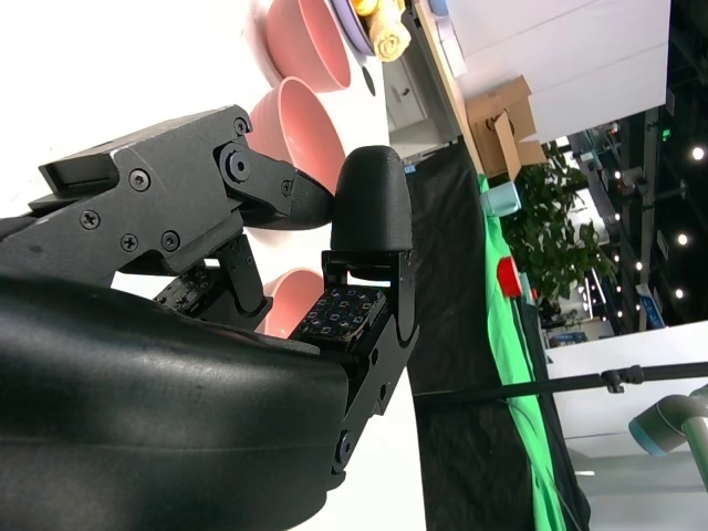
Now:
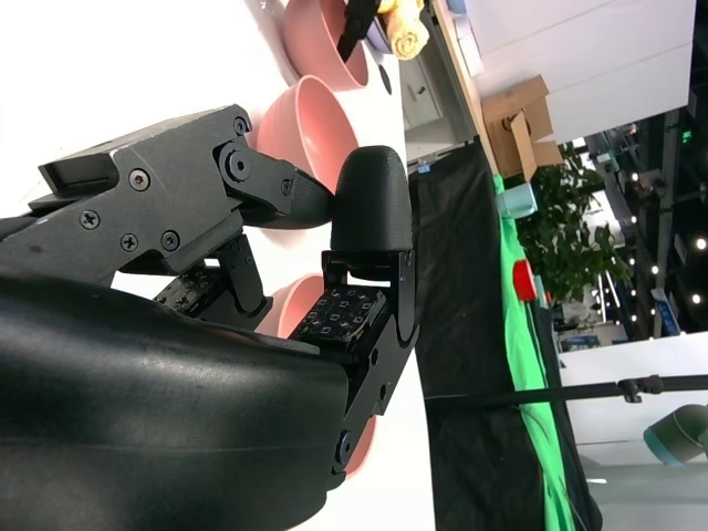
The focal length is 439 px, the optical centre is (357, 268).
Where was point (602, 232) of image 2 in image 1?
[586, 230]
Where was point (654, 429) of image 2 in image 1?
[639, 420]
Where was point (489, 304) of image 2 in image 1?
[475, 301]
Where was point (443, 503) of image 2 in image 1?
[434, 498]
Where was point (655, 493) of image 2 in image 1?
[641, 484]
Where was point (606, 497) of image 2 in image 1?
[595, 488]
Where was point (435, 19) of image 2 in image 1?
[417, 21]
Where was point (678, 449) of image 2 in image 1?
[662, 439]
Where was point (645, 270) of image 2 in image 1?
[629, 266]
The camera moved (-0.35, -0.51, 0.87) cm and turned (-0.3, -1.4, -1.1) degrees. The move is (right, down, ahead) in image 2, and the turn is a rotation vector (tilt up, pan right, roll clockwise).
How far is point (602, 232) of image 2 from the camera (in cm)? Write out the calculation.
Same point in image 1: (586, 230)
Lens distortion: small
With the camera's turn undone = (586, 230) rotated by (0.3, 1.4, 1.1) degrees = (601, 232)
Disparity in x = 601 - 602 = -1 px, too small to triangulate
Estimated depth ≈ 346.5 cm
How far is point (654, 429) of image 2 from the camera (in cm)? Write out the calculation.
Same point in image 1: (639, 420)
Lens distortion: small
With the camera's turn undone = (639, 420) rotated by (0.3, 1.4, 1.1) degrees = (651, 425)
Disparity in y = 425 - 429 = -4 px, too small to triangulate
Estimated depth ≈ 117.1 cm
